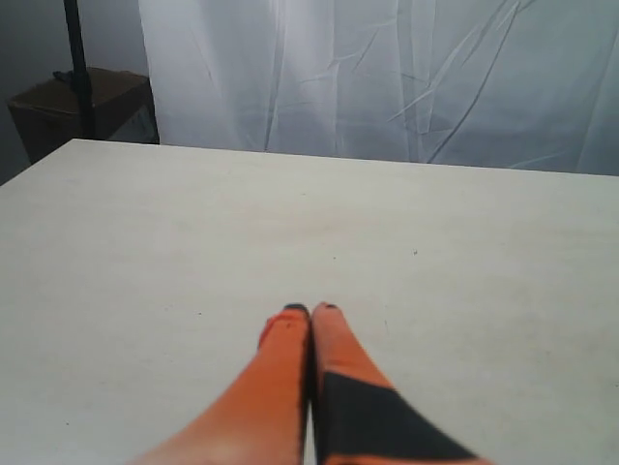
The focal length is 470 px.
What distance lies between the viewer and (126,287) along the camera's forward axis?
431 mm

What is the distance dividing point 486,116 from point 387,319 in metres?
0.494

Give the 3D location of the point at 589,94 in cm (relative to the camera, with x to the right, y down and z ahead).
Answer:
(42.9, -17.7, 73.3)

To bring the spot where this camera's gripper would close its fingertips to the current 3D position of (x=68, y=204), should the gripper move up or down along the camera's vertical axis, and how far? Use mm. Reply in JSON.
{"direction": "up", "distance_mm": 39}

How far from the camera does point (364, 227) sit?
20.94 inches

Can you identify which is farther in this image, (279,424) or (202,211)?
(202,211)

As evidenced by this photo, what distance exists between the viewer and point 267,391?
0.251 feet

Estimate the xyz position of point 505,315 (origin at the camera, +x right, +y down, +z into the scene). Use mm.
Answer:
(169, 89, 411)

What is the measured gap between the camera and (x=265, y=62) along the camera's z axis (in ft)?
2.528

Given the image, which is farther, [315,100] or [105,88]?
[105,88]

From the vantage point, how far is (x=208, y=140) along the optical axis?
2.715 feet

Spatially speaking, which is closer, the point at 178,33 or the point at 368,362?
the point at 368,362

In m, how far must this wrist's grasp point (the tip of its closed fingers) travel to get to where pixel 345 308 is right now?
0.301

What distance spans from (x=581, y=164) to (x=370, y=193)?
16.35 inches

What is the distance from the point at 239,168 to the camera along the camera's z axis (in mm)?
659

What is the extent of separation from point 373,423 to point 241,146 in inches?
30.89

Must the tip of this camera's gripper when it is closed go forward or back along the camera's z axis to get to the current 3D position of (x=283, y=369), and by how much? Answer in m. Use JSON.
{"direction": "back", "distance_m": 0.036}

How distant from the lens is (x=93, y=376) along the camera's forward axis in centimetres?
34.5

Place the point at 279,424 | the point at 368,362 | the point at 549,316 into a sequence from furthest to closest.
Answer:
the point at 549,316 > the point at 368,362 > the point at 279,424

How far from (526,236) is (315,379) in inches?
19.24

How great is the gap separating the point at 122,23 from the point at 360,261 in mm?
744

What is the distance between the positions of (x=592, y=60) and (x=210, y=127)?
60.2 centimetres

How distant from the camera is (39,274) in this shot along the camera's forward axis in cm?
44.4

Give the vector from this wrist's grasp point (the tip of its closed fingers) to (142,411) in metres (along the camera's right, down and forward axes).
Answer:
(-0.112, 0.102, 0.202)

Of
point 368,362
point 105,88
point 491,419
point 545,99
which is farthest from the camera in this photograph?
point 105,88

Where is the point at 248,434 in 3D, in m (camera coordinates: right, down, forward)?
(-0.008, 0.030, 0.064)

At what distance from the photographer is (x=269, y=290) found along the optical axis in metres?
0.432
